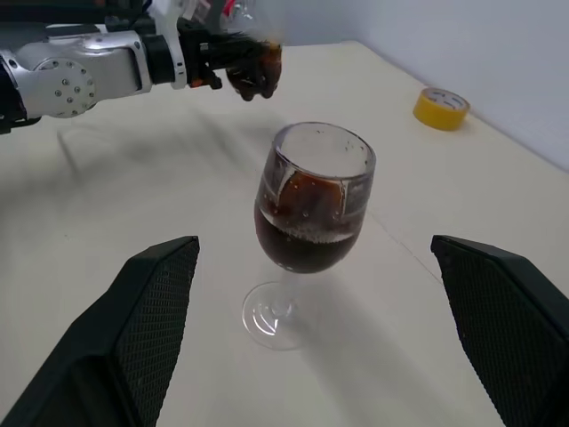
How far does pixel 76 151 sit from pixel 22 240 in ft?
0.457

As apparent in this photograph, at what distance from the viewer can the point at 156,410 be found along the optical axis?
0.071m

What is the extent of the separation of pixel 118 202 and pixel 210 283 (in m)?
0.142

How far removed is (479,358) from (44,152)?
0.475 metres

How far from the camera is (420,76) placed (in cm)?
73.3

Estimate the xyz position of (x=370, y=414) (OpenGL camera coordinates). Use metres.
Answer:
(0.068, -0.151, -0.260)

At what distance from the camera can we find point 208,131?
49.0cm

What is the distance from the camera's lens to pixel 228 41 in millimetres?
371

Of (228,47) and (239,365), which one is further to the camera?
(228,47)

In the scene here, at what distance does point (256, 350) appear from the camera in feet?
0.923

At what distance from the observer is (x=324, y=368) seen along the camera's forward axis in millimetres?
280

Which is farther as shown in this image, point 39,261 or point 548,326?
point 39,261

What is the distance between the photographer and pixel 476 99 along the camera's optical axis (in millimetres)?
654

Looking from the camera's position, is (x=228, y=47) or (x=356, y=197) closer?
(x=356, y=197)

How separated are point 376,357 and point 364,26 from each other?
30.09 inches

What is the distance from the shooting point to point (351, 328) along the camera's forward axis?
310 millimetres

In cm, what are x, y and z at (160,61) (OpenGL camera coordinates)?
(-12.0, 15.3, -35.0)

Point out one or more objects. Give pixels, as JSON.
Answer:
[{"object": "wine glass", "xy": [310, 214]}]
